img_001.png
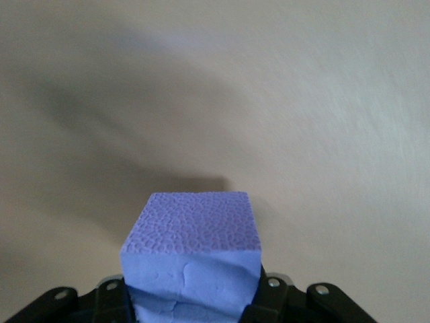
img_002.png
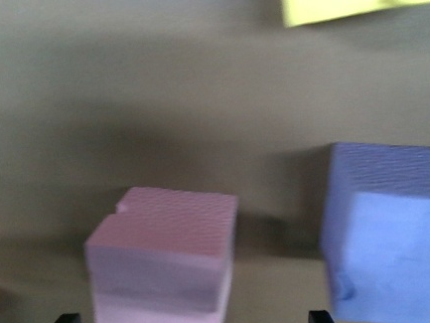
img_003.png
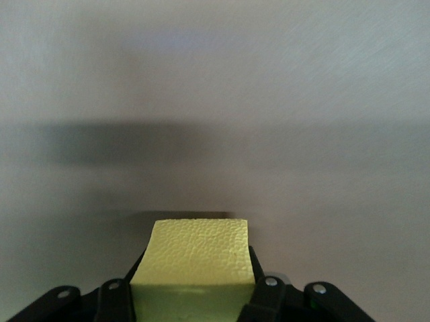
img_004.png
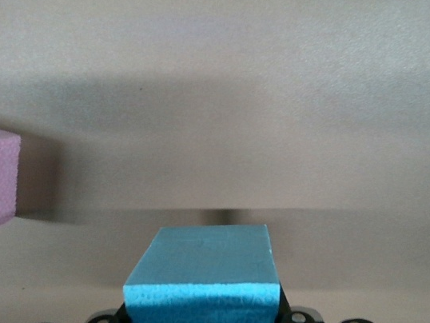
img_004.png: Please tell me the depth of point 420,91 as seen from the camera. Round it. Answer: Roughly 18 cm.
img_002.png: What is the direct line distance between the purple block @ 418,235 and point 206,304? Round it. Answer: That's roughly 9 cm.
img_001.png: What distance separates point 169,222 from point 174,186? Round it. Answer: 7 cm
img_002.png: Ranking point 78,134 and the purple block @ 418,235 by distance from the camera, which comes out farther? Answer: My answer is point 78,134.
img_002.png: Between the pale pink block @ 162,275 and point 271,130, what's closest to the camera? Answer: Should be the pale pink block @ 162,275.
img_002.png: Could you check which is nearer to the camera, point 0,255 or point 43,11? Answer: Point 43,11, I think.
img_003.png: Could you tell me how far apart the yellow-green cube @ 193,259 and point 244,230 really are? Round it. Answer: About 4 cm apart.
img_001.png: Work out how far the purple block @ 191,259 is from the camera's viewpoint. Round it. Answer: 10 cm or so.
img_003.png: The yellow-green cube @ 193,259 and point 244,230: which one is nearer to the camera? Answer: Pretty sure it's the yellow-green cube @ 193,259.
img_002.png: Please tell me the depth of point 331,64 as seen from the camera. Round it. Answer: Around 18 cm.
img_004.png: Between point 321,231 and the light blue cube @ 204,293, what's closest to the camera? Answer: It looks like the light blue cube @ 204,293 is nearer.
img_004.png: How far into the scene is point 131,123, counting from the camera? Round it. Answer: 19 cm, roughly.
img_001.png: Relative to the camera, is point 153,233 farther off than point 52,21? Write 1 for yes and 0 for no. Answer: 0
